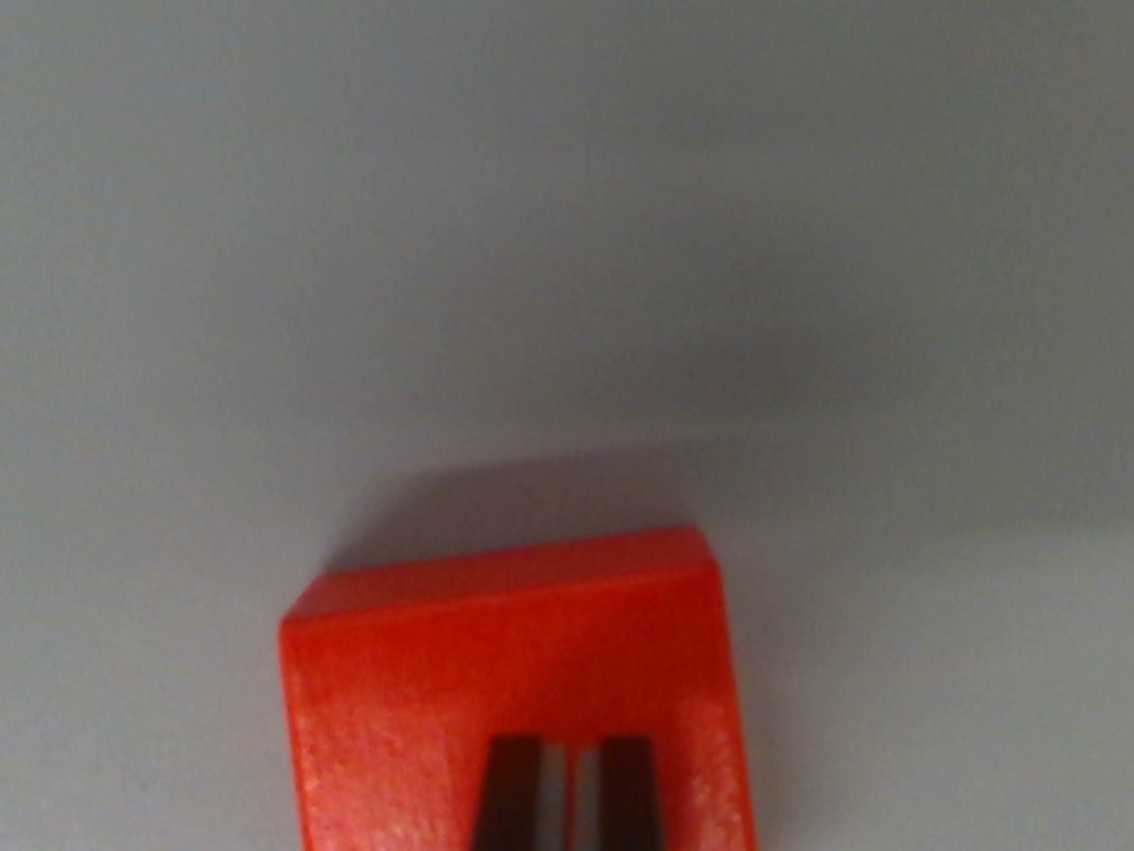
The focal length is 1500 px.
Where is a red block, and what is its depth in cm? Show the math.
Location: (574, 643)
Endpoints: (293, 740), (733, 687)
Apparent size = √((733 - 293)² + (740 - 687)²) = 443 px
Physical size ≈ 4.5 cm
Depth = focal length × physical size / apparent size = 1500 × 4.5 / 443 = 15.2 cm
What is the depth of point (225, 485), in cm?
16.9
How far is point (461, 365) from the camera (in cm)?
16.9
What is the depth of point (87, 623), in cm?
16.9
